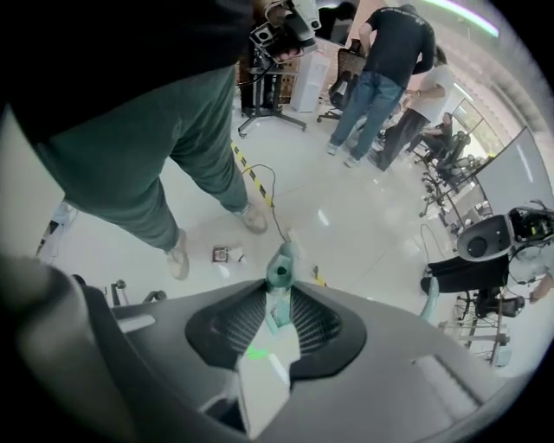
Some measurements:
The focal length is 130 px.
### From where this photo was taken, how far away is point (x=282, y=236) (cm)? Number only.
83.2

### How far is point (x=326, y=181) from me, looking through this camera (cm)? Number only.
107.8

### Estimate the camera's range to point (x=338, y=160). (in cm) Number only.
122.1

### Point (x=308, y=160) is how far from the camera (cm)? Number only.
114.6

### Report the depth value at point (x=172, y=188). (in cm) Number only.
84.9

